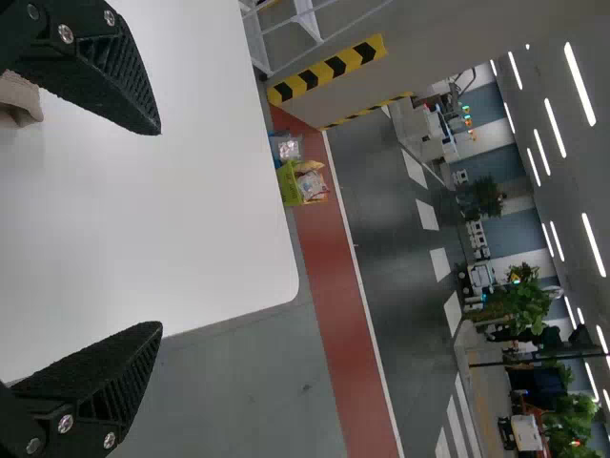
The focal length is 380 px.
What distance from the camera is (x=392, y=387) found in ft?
10.611

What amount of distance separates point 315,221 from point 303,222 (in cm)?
20.1

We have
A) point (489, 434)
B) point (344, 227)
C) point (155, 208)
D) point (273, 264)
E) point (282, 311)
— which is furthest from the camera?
point (489, 434)

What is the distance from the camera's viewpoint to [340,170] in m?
3.564

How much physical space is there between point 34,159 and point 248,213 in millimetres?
247

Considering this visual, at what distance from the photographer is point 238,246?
0.445 m

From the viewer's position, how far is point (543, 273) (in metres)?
12.089

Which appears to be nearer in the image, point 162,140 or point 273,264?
point 162,140

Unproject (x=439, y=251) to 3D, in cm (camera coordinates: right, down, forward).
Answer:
(258.9, 49.0, 744.2)

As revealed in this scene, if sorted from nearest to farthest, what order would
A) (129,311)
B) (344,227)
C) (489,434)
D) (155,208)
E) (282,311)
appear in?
(129,311) < (155,208) < (282,311) < (344,227) < (489,434)

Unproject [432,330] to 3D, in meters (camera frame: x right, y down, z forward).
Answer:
(1.671, 1.415, 5.093)

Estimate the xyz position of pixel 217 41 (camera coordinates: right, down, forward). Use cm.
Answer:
(-13.0, -26.4, 53.0)

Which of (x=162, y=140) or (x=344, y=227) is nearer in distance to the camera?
(x=162, y=140)

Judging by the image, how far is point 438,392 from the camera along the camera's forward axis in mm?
4568

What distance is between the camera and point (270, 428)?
169.8cm

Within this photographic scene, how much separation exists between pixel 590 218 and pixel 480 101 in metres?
4.905

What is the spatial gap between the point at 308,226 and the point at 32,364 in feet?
7.823

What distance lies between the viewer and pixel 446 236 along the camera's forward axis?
29.148ft

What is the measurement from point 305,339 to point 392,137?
4.899 meters

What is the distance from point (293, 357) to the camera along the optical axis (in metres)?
2.016

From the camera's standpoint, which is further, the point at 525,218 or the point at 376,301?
the point at 525,218

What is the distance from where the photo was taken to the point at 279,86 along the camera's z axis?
96.01 inches

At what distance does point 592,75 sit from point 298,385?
568.3cm
